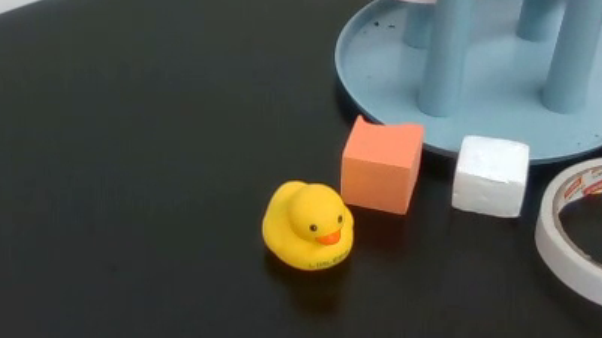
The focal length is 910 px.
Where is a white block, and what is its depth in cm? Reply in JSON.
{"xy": [491, 164], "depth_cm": 48.7}
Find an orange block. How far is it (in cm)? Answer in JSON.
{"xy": [382, 153], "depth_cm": 48.9}
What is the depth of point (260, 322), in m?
0.445
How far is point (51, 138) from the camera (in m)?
0.562
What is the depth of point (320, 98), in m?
0.577
